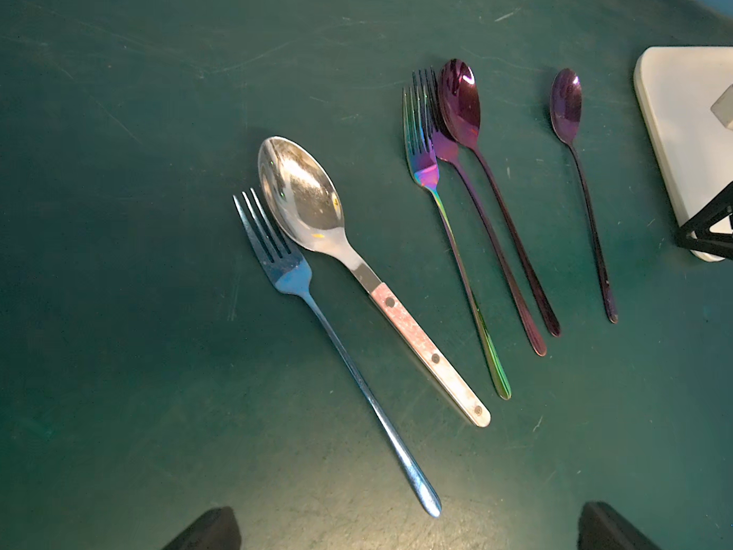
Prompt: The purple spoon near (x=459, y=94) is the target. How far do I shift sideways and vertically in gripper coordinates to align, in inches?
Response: Right: 1.5 inches, up: 3.9 inches.

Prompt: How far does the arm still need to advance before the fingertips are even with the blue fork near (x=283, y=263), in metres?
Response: 0.138 metres.

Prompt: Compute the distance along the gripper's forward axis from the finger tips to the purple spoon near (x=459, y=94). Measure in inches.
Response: 9.5 inches.

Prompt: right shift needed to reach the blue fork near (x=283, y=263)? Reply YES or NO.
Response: NO.

